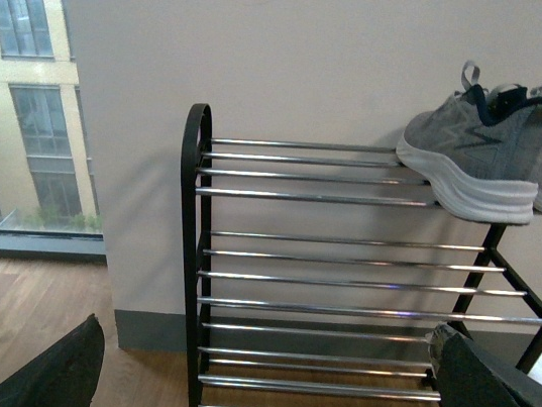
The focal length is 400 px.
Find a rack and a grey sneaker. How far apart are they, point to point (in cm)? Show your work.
Rack: pixel (272, 368), depth ≈ 76.4 cm
Grey sneaker: pixel (475, 148), depth ≈ 36.2 cm
Offset across the image ≈ 34.8 cm
Depth offset = 76.4 - 36.2 = 40.2 cm
Straight-line distance = √(offset across the image² + depth offset²) = √(34.8² + 40.2²) = 53.2 cm
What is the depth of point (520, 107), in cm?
33.8
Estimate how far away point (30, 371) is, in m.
0.076
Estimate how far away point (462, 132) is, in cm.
37.5
